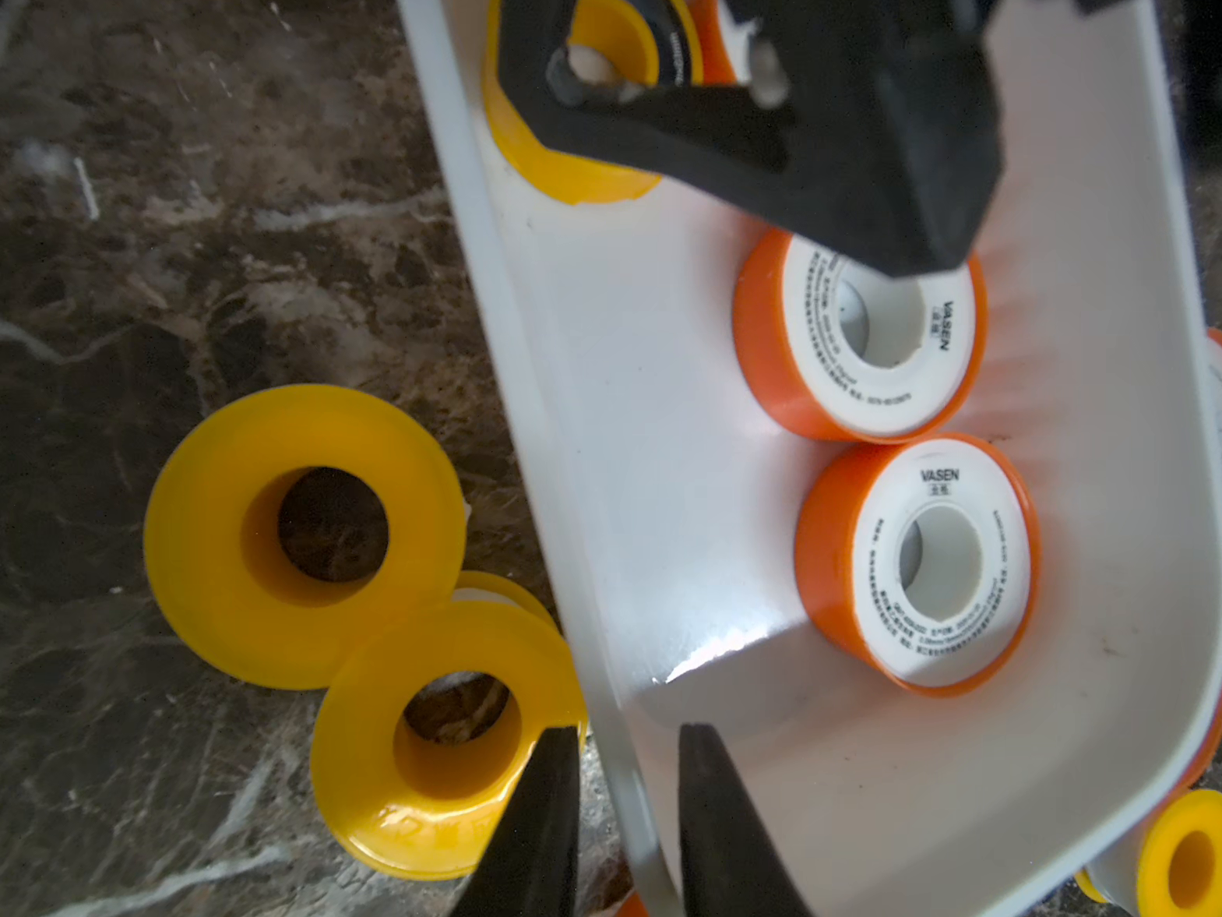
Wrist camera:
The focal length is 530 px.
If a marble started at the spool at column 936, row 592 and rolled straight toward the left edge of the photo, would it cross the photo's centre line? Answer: Yes.
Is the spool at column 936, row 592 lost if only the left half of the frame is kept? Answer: Yes.
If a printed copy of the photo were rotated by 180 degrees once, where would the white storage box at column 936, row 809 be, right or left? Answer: Left.
